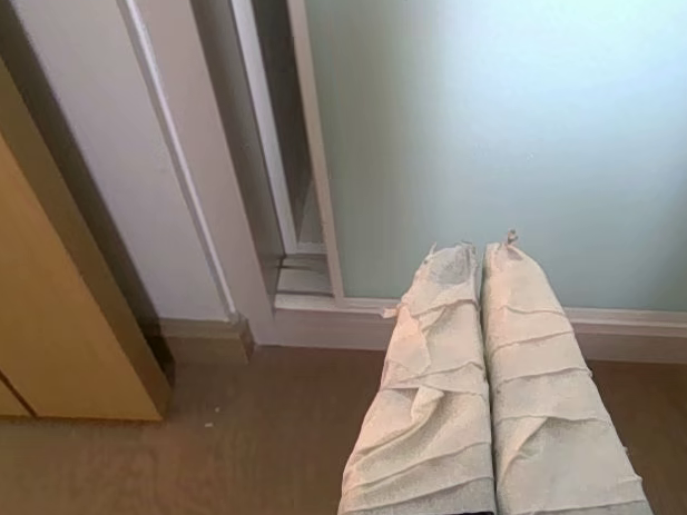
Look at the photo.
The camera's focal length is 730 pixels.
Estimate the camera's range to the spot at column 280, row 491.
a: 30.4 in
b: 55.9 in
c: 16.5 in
a
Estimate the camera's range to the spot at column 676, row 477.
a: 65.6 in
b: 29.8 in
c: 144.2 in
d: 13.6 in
b
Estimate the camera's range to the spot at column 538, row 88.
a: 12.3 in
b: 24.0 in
b
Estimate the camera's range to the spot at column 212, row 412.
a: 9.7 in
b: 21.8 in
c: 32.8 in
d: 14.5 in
c
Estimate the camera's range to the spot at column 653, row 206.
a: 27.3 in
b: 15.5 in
a
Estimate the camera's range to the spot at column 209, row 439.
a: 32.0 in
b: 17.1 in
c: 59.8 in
a
